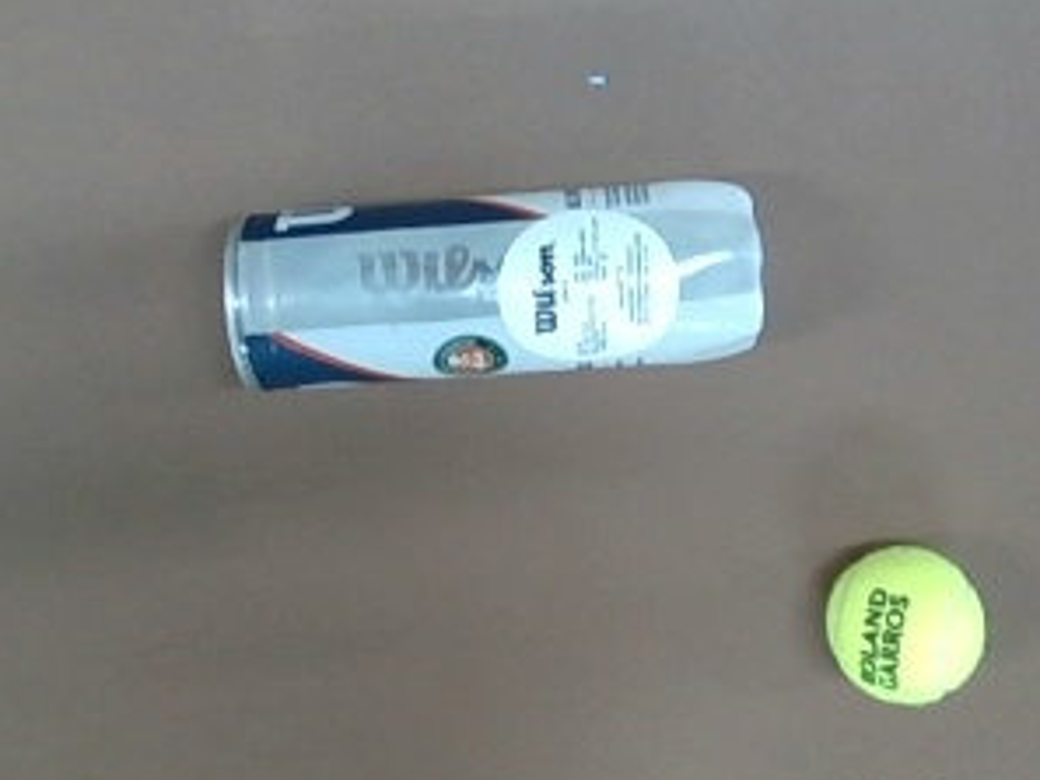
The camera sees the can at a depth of 53 centimeters.
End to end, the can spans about 21 centimeters.
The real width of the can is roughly 7 centimeters.
